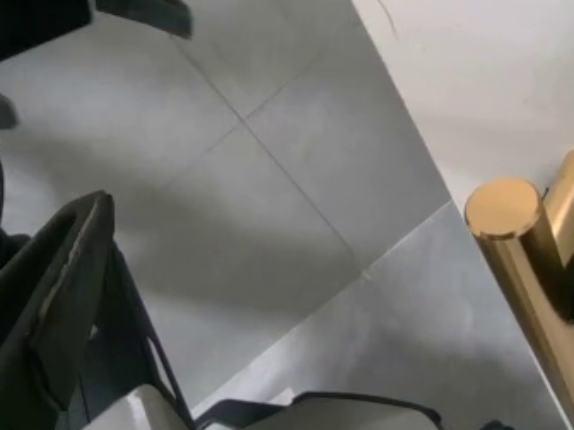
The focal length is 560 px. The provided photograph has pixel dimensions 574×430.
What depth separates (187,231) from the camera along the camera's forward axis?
0.736m

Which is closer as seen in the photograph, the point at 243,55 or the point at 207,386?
the point at 243,55

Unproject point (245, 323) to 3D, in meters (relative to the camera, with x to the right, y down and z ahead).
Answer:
(-0.069, 0.175, 0.889)

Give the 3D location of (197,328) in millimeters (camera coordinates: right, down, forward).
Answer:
(-141, 178, 862)

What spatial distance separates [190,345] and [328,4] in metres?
0.553

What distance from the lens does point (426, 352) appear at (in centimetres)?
81.8

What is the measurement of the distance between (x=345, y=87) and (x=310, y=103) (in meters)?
0.048

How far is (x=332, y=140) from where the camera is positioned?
28.33 inches

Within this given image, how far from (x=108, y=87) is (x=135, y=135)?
64 mm

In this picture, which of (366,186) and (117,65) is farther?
(366,186)

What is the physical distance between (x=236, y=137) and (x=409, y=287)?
0.392 metres

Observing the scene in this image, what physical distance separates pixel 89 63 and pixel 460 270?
1.965 feet

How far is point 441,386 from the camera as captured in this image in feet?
2.558

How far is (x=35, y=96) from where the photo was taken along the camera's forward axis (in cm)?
56.9

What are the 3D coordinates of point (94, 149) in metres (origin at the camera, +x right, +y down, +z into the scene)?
(-0.217, -0.074, 0.624)

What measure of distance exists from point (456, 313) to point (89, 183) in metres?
0.545

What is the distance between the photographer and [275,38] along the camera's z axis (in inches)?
24.02

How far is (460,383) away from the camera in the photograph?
767 millimetres

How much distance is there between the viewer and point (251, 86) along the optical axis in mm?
636

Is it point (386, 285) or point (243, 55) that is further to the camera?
point (386, 285)

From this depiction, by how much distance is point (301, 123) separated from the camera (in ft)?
2.261
